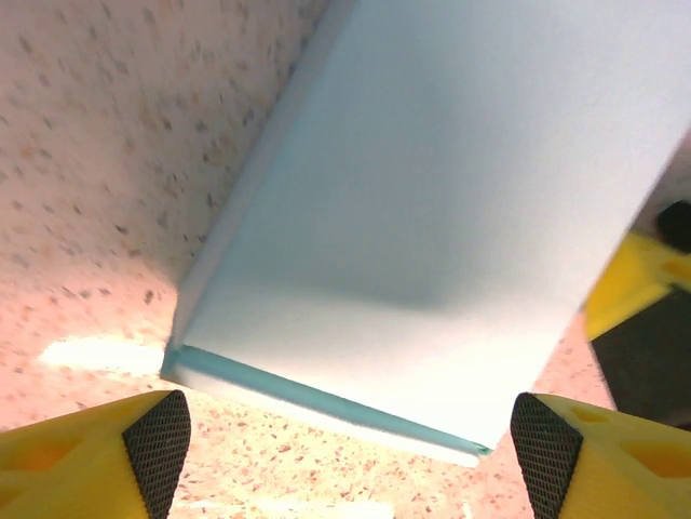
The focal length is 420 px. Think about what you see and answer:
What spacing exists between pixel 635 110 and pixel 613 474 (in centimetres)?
10.0

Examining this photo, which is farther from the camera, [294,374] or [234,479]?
[234,479]

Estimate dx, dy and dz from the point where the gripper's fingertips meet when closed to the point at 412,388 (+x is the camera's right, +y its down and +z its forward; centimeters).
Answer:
(1.8, 0.2, 2.4)

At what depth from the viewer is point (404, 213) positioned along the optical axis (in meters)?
0.105

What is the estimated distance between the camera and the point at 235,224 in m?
0.099

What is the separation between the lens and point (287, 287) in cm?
10.1

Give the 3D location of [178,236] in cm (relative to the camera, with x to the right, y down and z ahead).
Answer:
(-5.0, -0.7, 12.6)

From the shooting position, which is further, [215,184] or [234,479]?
[234,479]

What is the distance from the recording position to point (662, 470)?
2.62 inches

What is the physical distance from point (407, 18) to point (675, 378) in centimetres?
12.9

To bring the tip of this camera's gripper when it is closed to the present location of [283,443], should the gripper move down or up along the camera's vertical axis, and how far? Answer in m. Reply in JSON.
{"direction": "down", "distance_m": 0.036}

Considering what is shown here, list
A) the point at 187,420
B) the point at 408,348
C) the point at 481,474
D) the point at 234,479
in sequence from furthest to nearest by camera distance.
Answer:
the point at 481,474
the point at 234,479
the point at 408,348
the point at 187,420

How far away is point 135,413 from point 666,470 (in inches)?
3.54

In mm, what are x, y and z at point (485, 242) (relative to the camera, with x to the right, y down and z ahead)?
(38, -4, 113)

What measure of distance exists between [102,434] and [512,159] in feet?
0.356

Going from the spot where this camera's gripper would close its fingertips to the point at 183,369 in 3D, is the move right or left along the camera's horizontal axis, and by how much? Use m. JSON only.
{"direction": "left", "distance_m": 0.038}

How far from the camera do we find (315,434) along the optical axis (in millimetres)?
161

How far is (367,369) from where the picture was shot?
0.112m

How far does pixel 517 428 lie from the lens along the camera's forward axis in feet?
0.300

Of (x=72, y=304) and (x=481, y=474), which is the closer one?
(x=72, y=304)

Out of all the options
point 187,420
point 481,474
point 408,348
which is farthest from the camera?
point 481,474

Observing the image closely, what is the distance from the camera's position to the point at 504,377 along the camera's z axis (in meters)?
0.126

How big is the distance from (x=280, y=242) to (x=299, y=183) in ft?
0.048

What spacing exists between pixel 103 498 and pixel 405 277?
0.251 ft

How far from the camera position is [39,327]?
122mm

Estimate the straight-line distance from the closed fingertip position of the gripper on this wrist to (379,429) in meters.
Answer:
0.028

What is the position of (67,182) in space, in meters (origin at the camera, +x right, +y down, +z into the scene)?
(-0.076, -0.021, 0.114)
